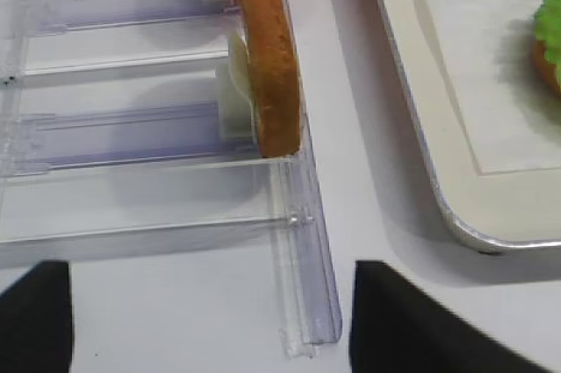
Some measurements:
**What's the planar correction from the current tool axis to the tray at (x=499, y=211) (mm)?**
Go 145 millimeters right and 60 millimeters down.

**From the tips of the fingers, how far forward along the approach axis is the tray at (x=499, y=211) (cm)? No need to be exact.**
It's 16 centimeters.

